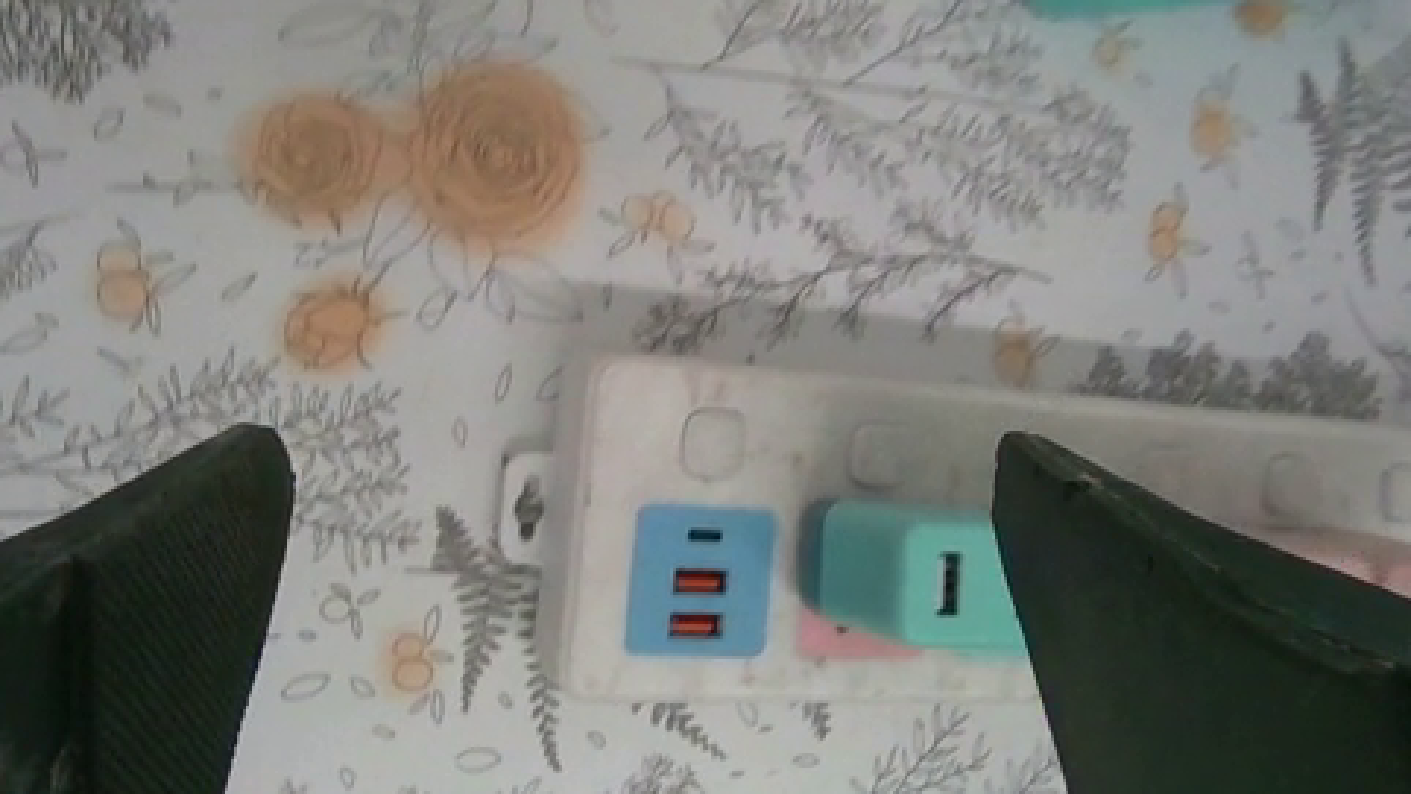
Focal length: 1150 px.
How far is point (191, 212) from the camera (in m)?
0.257
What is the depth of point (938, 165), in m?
0.312
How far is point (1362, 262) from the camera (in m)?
0.356
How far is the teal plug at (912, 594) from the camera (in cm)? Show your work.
Actual span ≈ 2.6 cm
Edges: (908, 643), (920, 508)
Span in the image = √((920 - 908)² + (643 - 508)²) = 136 px
Depth = focal length × actual span / span in the image = 1150 × 2.6 / 136 = 22.0 cm
